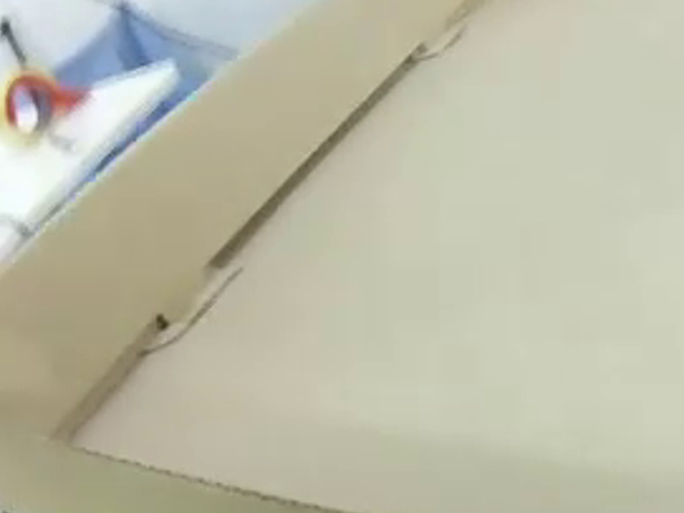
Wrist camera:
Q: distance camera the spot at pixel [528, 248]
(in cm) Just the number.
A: 19.7
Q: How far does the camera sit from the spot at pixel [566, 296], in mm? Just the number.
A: 177
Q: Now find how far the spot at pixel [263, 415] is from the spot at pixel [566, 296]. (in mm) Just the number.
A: 65
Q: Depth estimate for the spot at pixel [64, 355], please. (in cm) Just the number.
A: 20.6
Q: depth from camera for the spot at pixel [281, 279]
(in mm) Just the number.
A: 229
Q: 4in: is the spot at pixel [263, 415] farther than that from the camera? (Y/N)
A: Y
